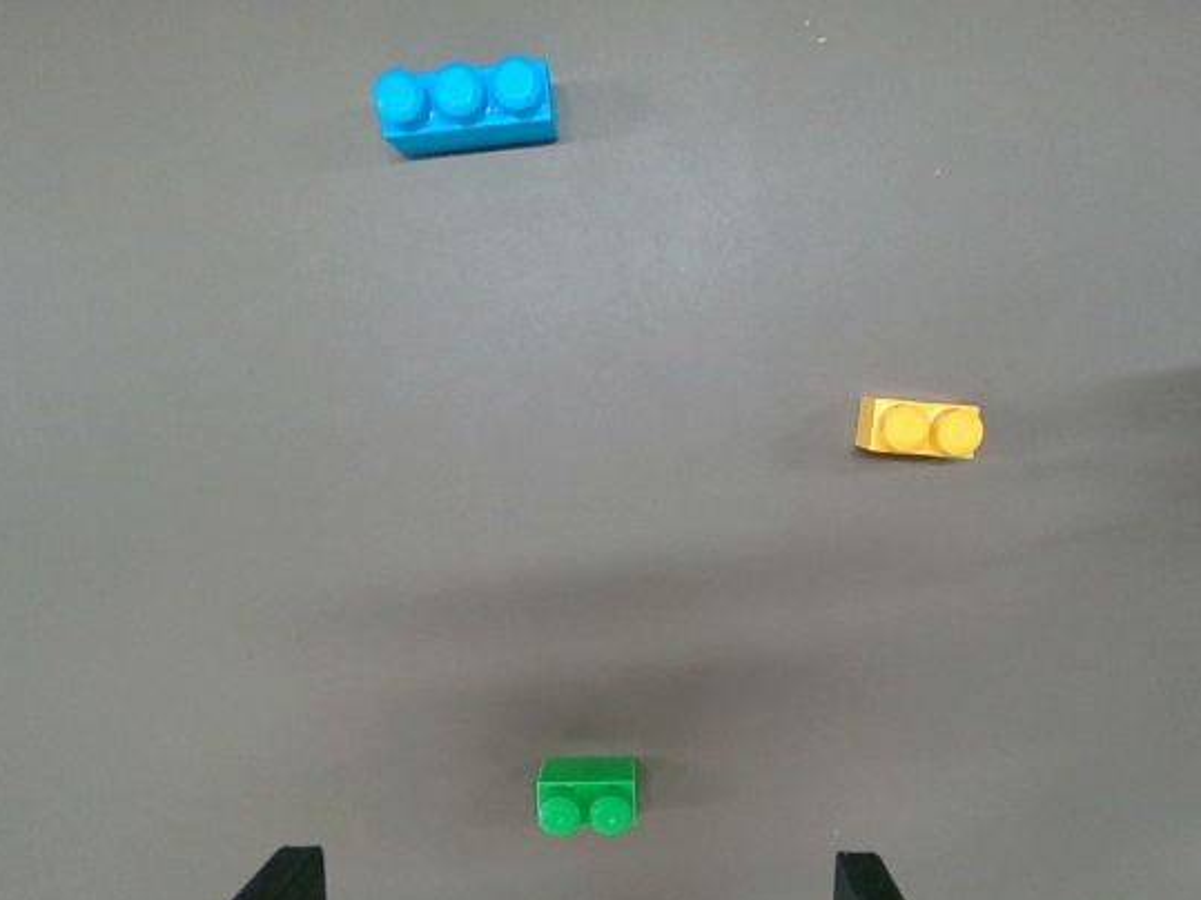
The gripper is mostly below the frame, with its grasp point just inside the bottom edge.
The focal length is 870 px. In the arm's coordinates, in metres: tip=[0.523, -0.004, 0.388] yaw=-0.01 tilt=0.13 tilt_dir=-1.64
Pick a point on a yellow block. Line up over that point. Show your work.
Yellow block: at (921, 426)
Where the gripper would land: (625, 508)
Gap right in the picture ≈ 0.171 m
Gap up in the picture ≈ 0.054 m
Picture right, in the arm's axes = (cos(yaw), sin(yaw)) = (cos(-0.01), sin(-0.01)) = (1.000, -0.010)
Picture up, in the arm's axes = (-sin(yaw), cos(yaw)) = (0.010, 1.000)
Move = gap right * picture right + gap up * picture up = 0.171 * (1.000, -0.010) + 0.054 * (0.010, 1.000) = (0.172, 0.052) m
Target = tip + move = (0.523, -0.004) + (0.172, 0.052) = (0.695, 0.048) m
Distance to move = sqrt(0.172^2 + 0.052^2) = 0.180 m
Lined up before the move (within 0.02 m)? 0.180 >= 0.02, so no
